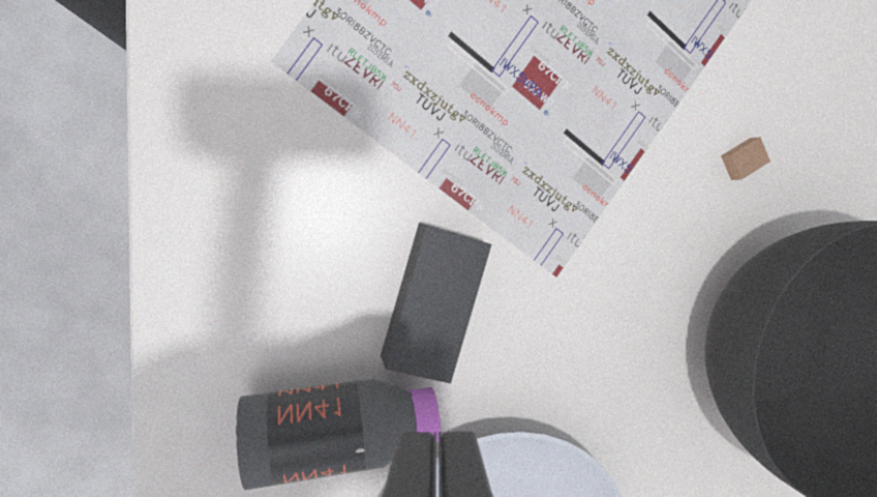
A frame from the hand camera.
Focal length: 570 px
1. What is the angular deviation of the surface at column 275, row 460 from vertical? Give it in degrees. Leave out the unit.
86
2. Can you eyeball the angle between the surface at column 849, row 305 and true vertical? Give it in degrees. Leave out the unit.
45
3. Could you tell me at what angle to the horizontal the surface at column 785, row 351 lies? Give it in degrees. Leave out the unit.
0
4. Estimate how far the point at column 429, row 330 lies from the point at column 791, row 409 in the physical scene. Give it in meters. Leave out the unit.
0.270
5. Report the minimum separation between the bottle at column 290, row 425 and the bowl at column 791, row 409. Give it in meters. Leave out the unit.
0.163
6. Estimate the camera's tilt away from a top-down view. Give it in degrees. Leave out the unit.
13
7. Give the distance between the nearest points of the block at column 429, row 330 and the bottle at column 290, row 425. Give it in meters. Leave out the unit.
0.006
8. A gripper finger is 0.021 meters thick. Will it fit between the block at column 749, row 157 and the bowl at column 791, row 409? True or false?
true
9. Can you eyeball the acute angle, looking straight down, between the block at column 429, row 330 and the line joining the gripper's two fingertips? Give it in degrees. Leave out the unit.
73
